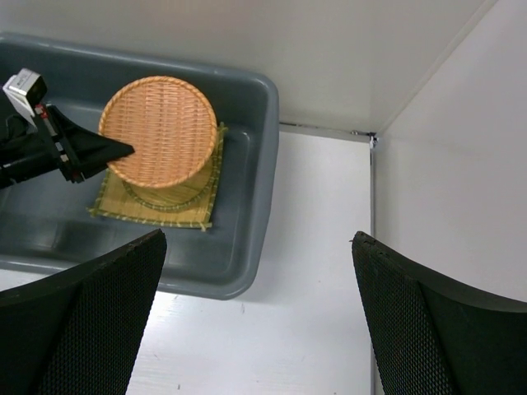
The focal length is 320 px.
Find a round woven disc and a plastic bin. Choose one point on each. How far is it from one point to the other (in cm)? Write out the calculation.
Round woven disc: at (160, 115), depth ≈ 50.8 cm
Plastic bin: at (50, 234), depth ≈ 56.6 cm
Gap across the image ≈ 29.0 cm
Depth gap = 56.6 − 50.8 = 5.8 cm
Total distance = √(gap across the image² + depth gap²) = √(29.0² + 5.8²) = 29.6 cm
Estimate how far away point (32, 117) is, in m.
0.430
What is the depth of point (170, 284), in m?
0.431
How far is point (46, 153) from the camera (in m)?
0.421
